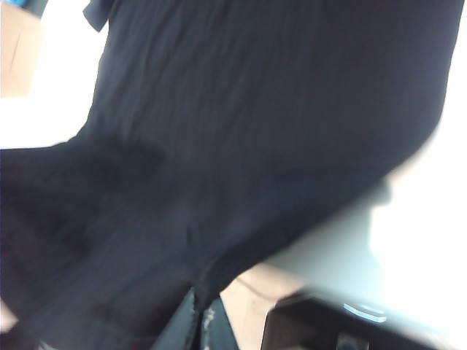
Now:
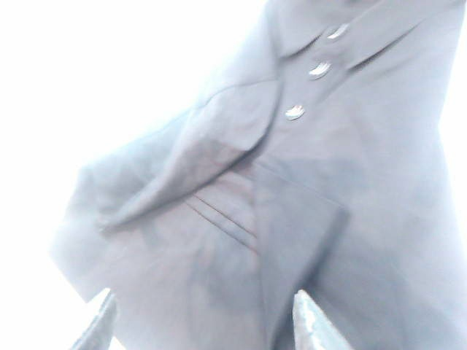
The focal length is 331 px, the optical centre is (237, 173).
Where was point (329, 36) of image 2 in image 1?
out of view
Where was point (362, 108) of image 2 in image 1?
out of view
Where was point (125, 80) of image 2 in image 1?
out of view
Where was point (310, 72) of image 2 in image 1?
out of view
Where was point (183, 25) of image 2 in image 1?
out of view
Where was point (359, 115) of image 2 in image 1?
out of view
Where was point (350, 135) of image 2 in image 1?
out of view
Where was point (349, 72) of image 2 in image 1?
out of view
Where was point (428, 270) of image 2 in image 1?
out of view
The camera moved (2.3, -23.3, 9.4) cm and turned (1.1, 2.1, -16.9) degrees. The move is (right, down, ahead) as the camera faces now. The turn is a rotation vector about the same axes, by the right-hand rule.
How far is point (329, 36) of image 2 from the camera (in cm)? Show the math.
In image 1: out of view, so can't triangulate
Estimated depth: about 32.5 cm
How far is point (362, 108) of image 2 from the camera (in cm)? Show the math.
In image 1: out of view, so can't triangulate
Estimated depth: about 28.2 cm
